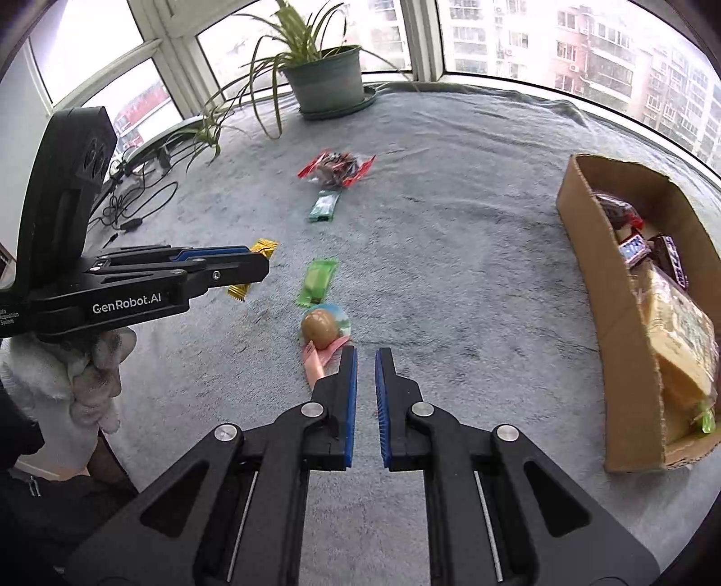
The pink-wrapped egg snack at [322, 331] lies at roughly 19.0 centimeters from the camera.
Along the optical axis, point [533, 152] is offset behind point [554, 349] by 12.1 centimeters.
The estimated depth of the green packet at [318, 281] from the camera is 22.8 centimeters.
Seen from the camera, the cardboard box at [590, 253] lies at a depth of 16.0 centimeters.
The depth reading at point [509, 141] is 29.7 centimeters.
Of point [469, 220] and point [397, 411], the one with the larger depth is point [469, 220].
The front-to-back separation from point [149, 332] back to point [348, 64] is 11.0 centimeters.
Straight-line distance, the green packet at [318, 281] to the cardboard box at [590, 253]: 22.5 centimeters.
